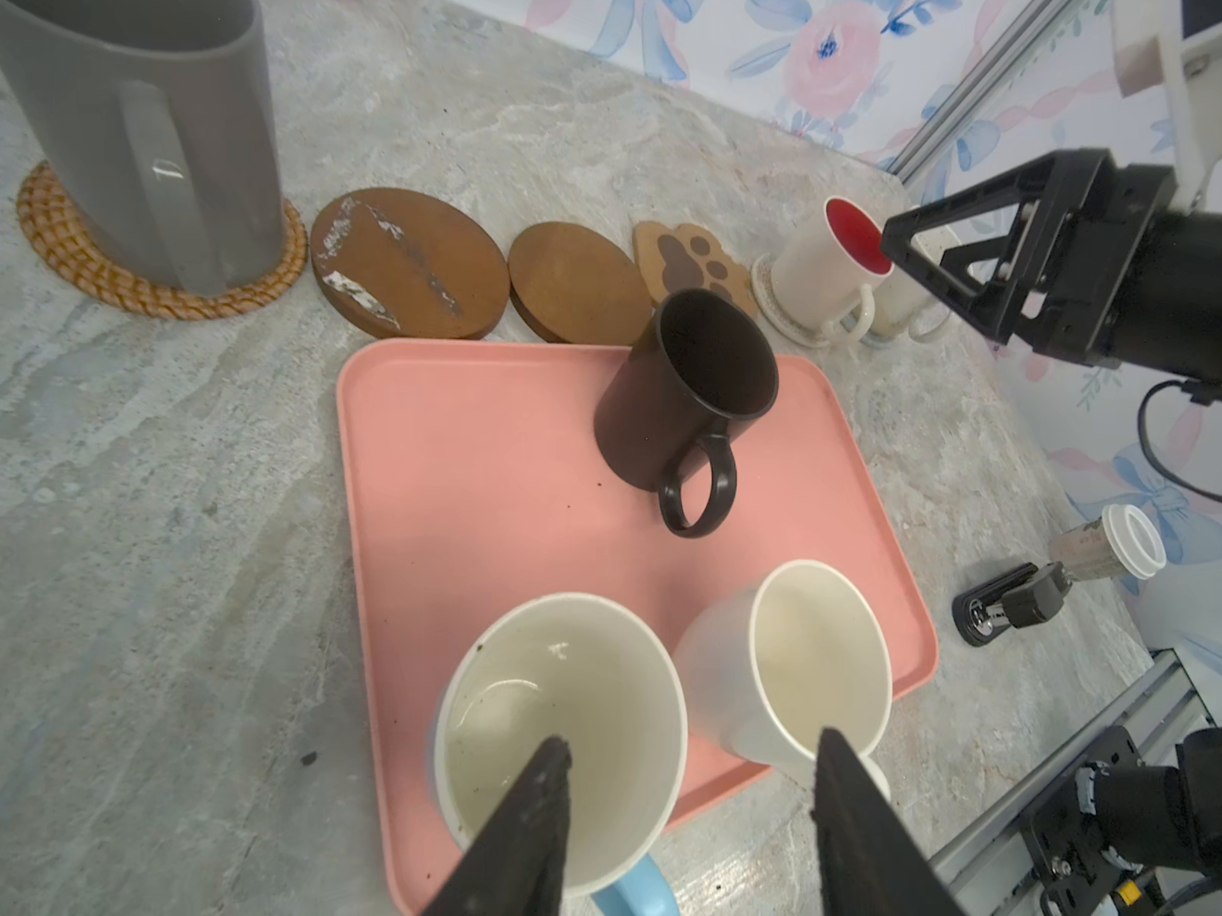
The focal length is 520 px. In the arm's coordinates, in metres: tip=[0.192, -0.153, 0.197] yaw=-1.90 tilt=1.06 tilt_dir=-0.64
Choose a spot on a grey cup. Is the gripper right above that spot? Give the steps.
Grey cup: pixel (137, 72)
Where the gripper would land: (485, 778)
Error right in the picture ≈ -0.167 m
Error up in the picture ≈ 0.195 m
Picture right, in the arm's axes = (cos(yaw), sin(yaw)) = (cos(-1.90), sin(-1.90)) = (-0.323, -0.946)
Picture up, in the arm's axes = (-sin(yaw), cos(yaw)) = (0.946, -0.323)
Move = error right * picture right + error up * picture up = -0.167 * (-0.323, -0.946) + 0.195 * (0.946, -0.323) = (0.238, 0.095) m
Goal = tip + move = (0.192, -0.153) + (0.238, 0.095) = (0.430, -0.058) m
Distance to move = sqrt(0.238^2 + 0.095^2) = 0.256 m
Lined up (within 0.02 m)? 0.256 >= 0.02, so no
